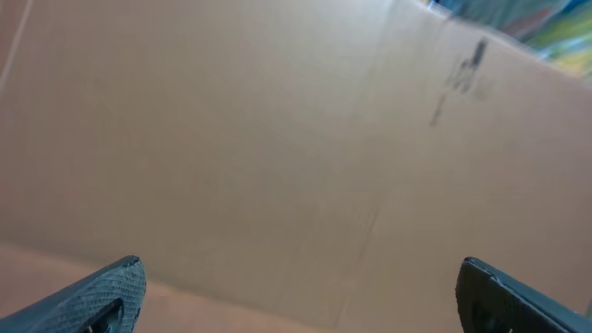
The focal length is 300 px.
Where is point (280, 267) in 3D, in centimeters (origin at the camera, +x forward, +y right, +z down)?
(64.3, -3.5, 21.5)

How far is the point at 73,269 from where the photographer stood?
1.820 ft

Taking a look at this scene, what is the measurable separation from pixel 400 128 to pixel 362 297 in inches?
15.44

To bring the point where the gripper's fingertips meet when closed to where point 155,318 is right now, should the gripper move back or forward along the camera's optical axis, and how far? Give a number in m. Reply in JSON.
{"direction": "forward", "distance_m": 0.408}

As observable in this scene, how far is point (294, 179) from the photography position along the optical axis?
2.069 feet

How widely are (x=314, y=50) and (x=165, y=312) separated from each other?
1.869 ft

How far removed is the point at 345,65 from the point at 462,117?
29.8cm

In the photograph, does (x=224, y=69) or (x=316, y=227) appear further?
(x=316, y=227)

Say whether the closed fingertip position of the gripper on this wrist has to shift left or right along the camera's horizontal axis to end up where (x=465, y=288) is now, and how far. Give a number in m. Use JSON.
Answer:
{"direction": "right", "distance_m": 0.052}

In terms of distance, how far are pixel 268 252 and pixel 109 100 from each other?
0.43 metres

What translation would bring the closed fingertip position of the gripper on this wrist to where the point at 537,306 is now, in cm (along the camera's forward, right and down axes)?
(-3.0, 5.4, -0.3)

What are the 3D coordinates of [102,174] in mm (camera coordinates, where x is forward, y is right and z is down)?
(570, -372, 13)

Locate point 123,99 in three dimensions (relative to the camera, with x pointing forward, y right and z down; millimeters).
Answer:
(563, -327, -128)

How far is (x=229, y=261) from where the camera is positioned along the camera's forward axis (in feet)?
2.05

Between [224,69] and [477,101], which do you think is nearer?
[224,69]

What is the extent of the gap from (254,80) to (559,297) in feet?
3.10

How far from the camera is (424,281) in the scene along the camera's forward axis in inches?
27.91

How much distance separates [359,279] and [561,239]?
54.8 cm

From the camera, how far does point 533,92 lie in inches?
27.61

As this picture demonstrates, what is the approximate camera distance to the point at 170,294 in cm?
58.5

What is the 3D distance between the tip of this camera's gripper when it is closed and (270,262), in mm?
572

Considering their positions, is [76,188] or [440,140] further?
[440,140]

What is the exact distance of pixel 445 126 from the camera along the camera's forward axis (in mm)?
676

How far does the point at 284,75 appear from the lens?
1.990ft

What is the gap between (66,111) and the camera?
1.806ft
